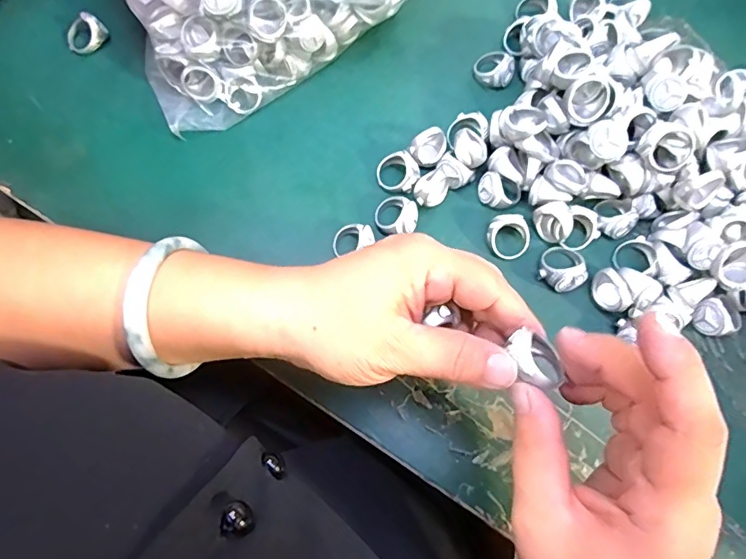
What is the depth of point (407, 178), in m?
0.31
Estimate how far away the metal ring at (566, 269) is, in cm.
30.3
